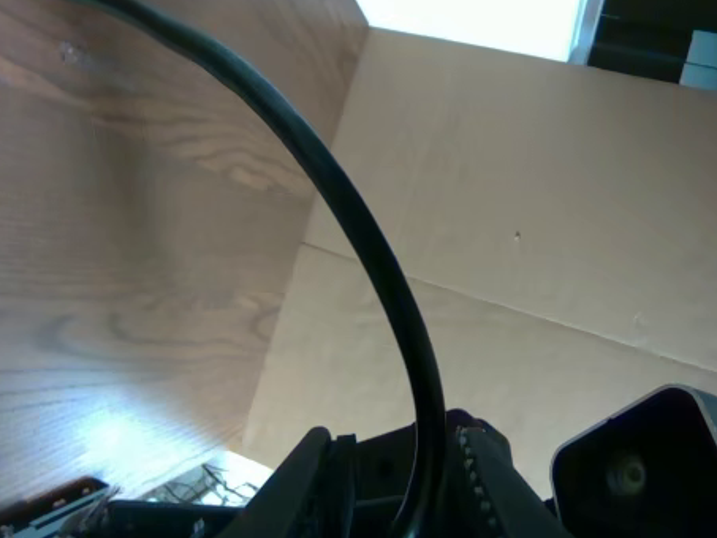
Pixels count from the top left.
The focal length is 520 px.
> Camera-to-pixel 635,285 range?
about 75.7 cm
> How much extra depth does pixel 591,432 have over pixel 481,432?
about 2.5 cm
> Depth reading at pixel 415,250?
about 87.2 cm
